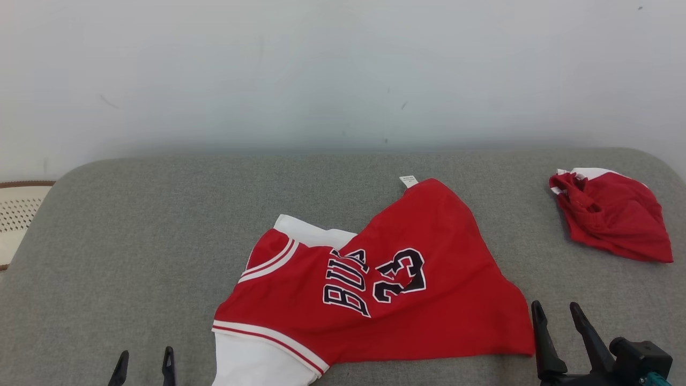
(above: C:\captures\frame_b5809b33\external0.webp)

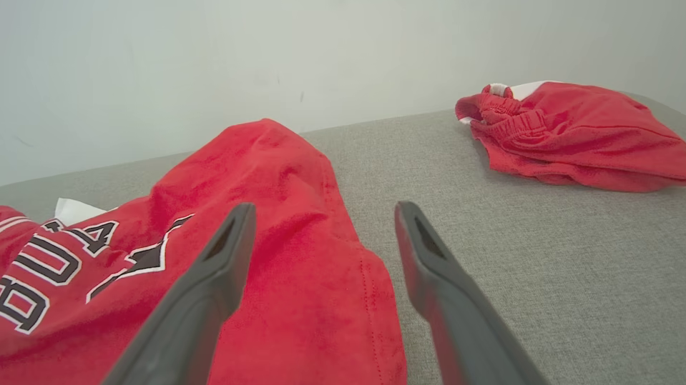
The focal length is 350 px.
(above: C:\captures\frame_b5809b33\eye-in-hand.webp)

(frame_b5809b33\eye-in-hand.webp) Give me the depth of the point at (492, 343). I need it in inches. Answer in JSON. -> {"value_in": 2.7}
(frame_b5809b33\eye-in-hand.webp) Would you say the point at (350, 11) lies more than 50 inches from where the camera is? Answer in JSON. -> {"value": false}
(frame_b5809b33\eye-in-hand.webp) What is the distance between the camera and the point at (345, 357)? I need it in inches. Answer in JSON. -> {"value_in": 7.1}
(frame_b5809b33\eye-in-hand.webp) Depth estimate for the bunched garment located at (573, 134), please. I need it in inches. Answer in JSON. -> {"value_in": 10.0}
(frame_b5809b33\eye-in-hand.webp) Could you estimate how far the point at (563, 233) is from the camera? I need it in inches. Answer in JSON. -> {"value_in": 9.2}
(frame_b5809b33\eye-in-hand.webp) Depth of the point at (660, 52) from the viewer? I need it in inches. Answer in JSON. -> {"value_in": 21.1}
